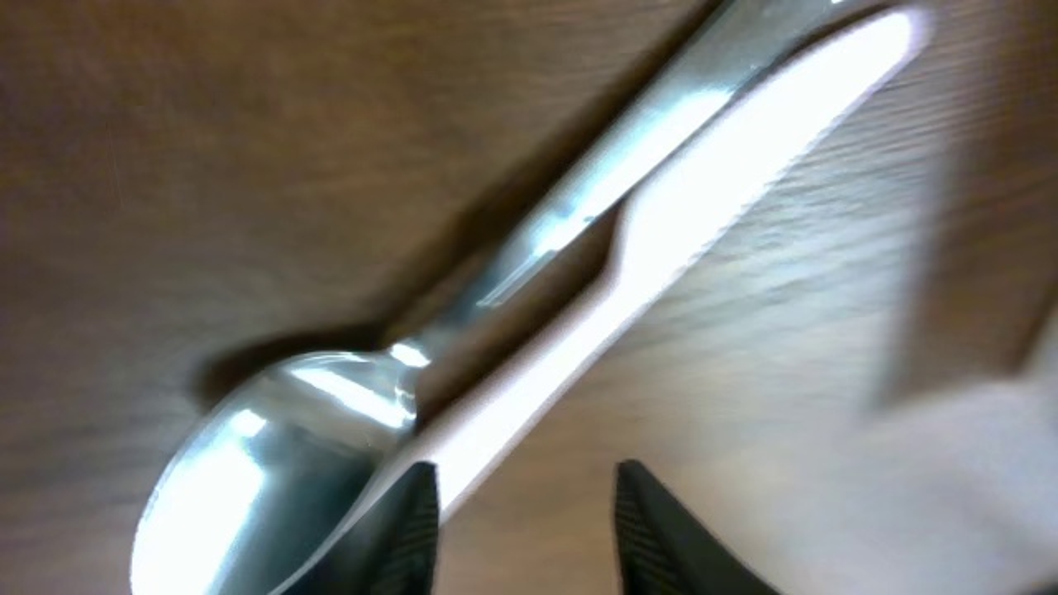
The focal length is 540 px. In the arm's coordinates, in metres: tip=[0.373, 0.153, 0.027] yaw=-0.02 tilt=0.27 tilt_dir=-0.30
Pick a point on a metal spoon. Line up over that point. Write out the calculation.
Metal spoon: pixel (258, 488)
Going straight down, the gripper lands at: (484, 357)
Offset right in the image ≈ -0.050 m
Offset up in the image ≈ -0.010 m
Image right, in the arm's axes = (cos(yaw), sin(yaw)) = (cos(-0.02), sin(-0.02)) = (1.000, -0.020)
Image up, in the arm's axes = (-sin(yaw), cos(yaw)) = (0.020, 1.000)
Move = offset right × image right + offset up × image up = -0.050 × (1.000, -0.020) + (-0.010) × (0.020, 1.000) = (-0.050, -0.009) m
New position = tip + move = (0.373, 0.153) + (-0.050, -0.009) = (0.323, 0.144) m
Distance to move = √((-0.050)² + (-0.009)²) = 0.051 m
Lined up before the move (within 0.02 m)? 0.051 ≥ 0.02, so no
